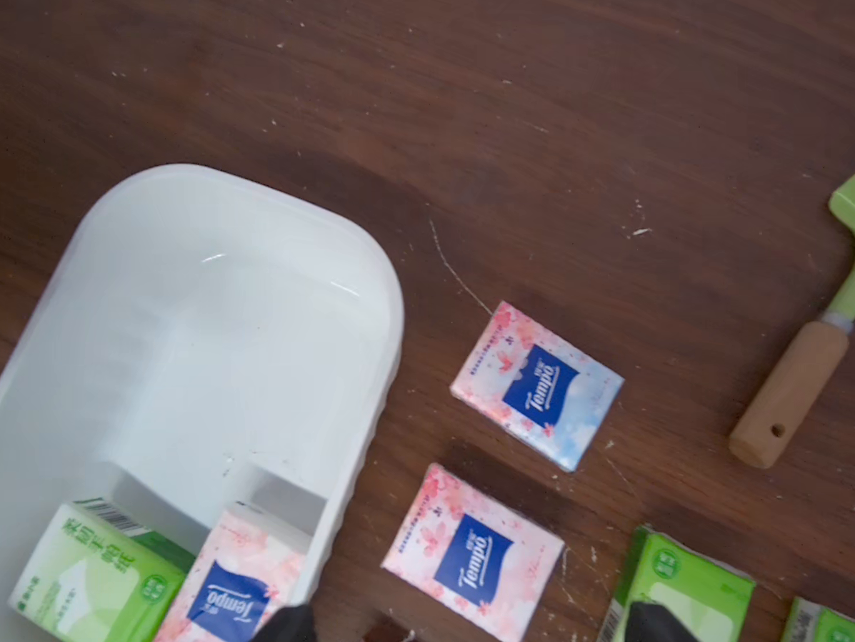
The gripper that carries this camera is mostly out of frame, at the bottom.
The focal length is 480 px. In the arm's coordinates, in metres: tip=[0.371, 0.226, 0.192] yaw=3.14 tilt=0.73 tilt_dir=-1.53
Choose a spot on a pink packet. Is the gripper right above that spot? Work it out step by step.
Pink packet: at (478, 557)
Going straight down, the gripper lands at: (461, 558)
Offset right in the image ≈ 0.008 m
Offset up in the image ≈ 0.000 m
Image right, in the arm's axes = (cos(yaw), sin(yaw)) = (cos(3.14), sin(3.14)) = (-1.000, 0.002)
Image up, in the arm's axes = (-sin(yaw), cos(yaw)) = (-0.002, -1.000)
Move = offset right × image right + offset up × image up = 0.008 × (-1.000, 0.002) + 0.000 × (-0.002, -1.000) = (-0.008, 0.000) m
Target = tip + move = (0.371, 0.226) + (-0.008, 0.000) = (0.363, 0.226) m
Length of the move = √((-0.008)² + 0.000²) = 0.008 m
Lined up (within 0.02 m)? 0.008 < 0.02, so yes
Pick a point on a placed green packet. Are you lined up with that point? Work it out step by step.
Placed green packet: at (673, 578)
Going straight down, the gripper lands at: (461, 558)
Offset right in the image ≈ 0.099 m
Offset up in the image ≈ -0.008 m
Image right, in the arm's axes = (cos(yaw), sin(yaw)) = (cos(3.14), sin(3.14)) = (-1.000, 0.002)
Image up, in the arm's axes = (-sin(yaw), cos(yaw)) = (-0.002, -1.000)
Move = offset right × image right + offset up × image up = 0.099 × (-1.000, 0.002) + (-0.008) × (-0.002, -1.000) = (-0.099, 0.008) m
Target = tip + move = (0.371, 0.226) + (-0.099, 0.008) = (0.272, 0.234) m
Length of the move = √((-0.099)² + 0.008²) = 0.099 m
Lined up (within 0.02 m)? 0.099 ≥ 0.02, so no
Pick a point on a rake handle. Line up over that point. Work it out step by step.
Rake handle: at (773, 417)
Going straight down, the gripper lands at: (461, 558)
Offset right in the image ≈ 0.160 m
Offset up in the image ≈ 0.064 m
Image right, in the arm's axes = (cos(yaw), sin(yaw)) = (cos(3.14), sin(3.14)) = (-1.000, 0.002)
Image up, in the arm's axes = (-sin(yaw), cos(yaw)) = (-0.002, -1.000)
Move = offset right × image right + offset up × image up = 0.160 × (-1.000, 0.002) + 0.064 × (-0.002, -1.000) = (-0.160, -0.064) m
Target = tip + move = (0.371, 0.226) + (-0.160, -0.064) = (0.211, 0.162) m
Length of the move = √((-0.160)² + (-0.064)²) = 0.172 m
Lined up to begin with (within 0.02 m)? 0.172 ≥ 0.02, so no
